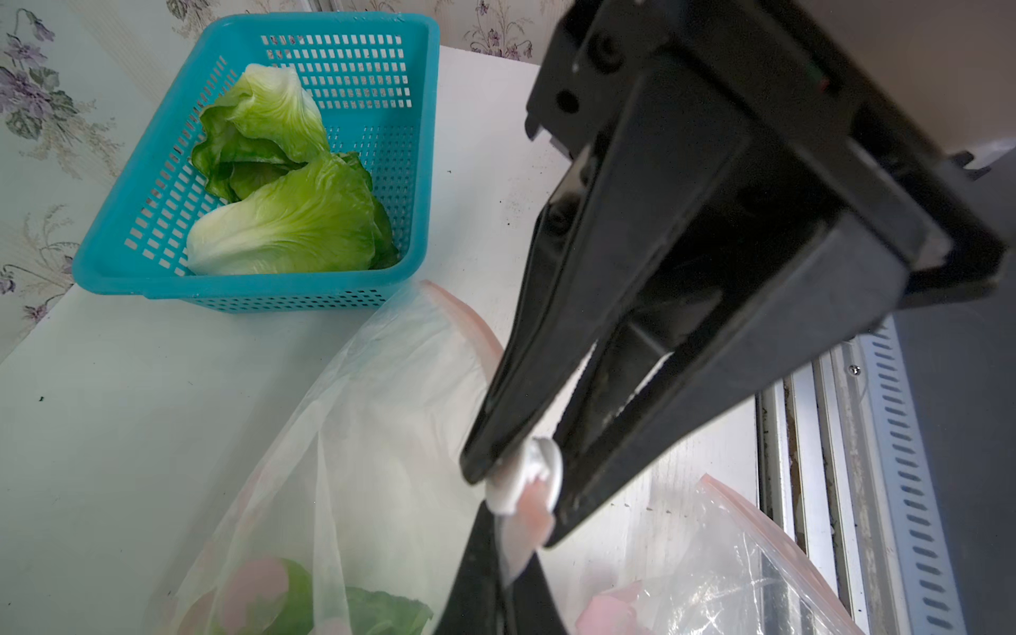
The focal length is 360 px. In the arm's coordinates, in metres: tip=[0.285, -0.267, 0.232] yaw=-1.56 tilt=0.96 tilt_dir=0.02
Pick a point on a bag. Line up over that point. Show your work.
Bag: at (746, 583)
Going straight down, the gripper lands at: (507, 515)
Offset right in the picture ≈ 0.181 m
Offset up in the picture ≈ -0.043 m
Picture right, in the arm's axes = (cos(yaw), sin(yaw)) = (cos(-1.56), sin(-1.56)) = (0.011, -1.000)
Picture up, in the arm's axes = (-sin(yaw), cos(yaw)) = (1.000, 0.011)
Move = offset right × picture right + offset up × picture up = 0.181 × (0.011, -1.000) + (-0.043) × (1.000, 0.011) = (-0.041, -0.181) m
New position = tip + move = (0.285, -0.267) + (-0.041, -0.181) = (0.244, -0.448) m
Length of the move = √((-0.041)² + (-0.181)²) = 0.186 m
Lined up before moving (within 0.02 m)? 0.186 ≥ 0.02, so no
